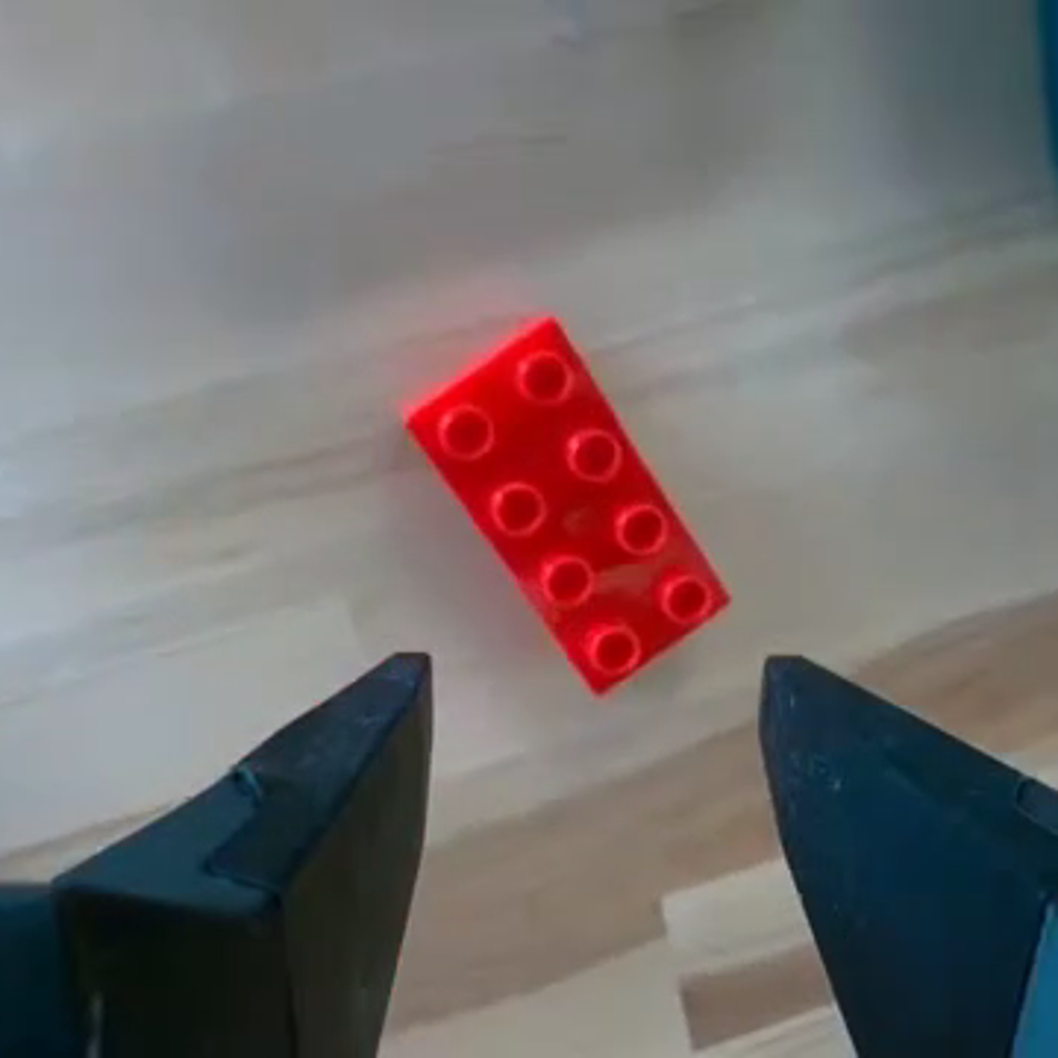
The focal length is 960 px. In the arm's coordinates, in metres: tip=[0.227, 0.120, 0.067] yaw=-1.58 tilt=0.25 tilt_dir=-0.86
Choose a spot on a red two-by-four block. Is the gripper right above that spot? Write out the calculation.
Red two-by-four block: at (565, 504)
Where the gripper would land: (515, 576)
Offset right in the image ≈ 0.009 m
Offset up in the image ≈ 0.014 m
Image right, in the arm's axes = (cos(yaw), sin(yaw)) = (cos(-1.58), sin(-1.58)) = (-0.009, -1.000)
Image up, in the arm's axes = (-sin(yaw), cos(yaw)) = (1.000, -0.009)
Move = offset right * image right + offset up * image up = 0.009 * (-0.009, -1.000) + 0.014 * (1.000, -0.009) = (0.014, -0.009) m
Target = tip + move = (0.227, 0.120) + (0.014, -0.009) = (0.241, 0.111) m
Distance to move = sqrt(0.014^2 + (-0.009)^2) = 0.017 m
Lined up (within 0.02 m)? 0.017 < 0.02, so yes
